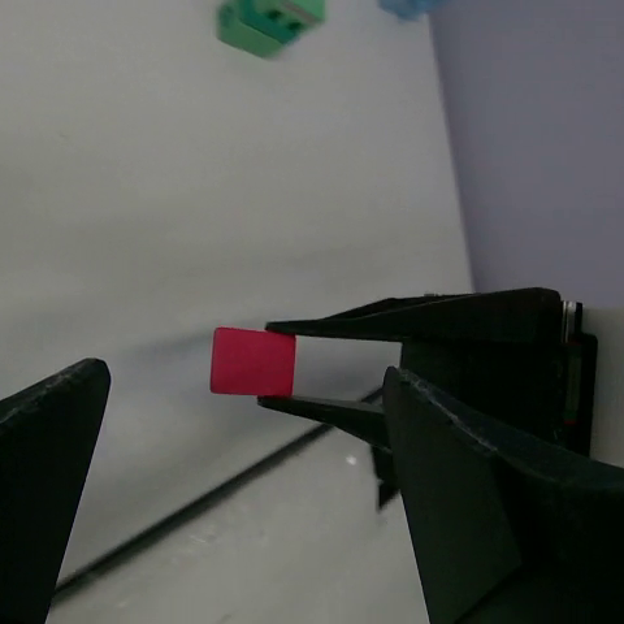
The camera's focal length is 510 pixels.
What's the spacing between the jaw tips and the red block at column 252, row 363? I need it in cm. 8.3 cm
